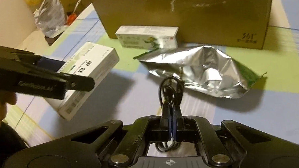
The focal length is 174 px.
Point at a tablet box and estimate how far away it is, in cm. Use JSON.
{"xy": [90, 61], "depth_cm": 23.0}
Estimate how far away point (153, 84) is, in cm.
27.7
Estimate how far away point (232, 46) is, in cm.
30.3
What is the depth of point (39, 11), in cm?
91.2
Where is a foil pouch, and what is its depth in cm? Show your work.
Pixel: (205, 69)
Endpoints: (190, 89), (204, 45)
Size in the image = √((204 − 190)² + (89 − 45)²) = 46 px
Actual size ≈ 6.4 cm
Distance = focal length × actual size ÷ size in the image = 174 × 6.4 ÷ 46 = 24.2 cm
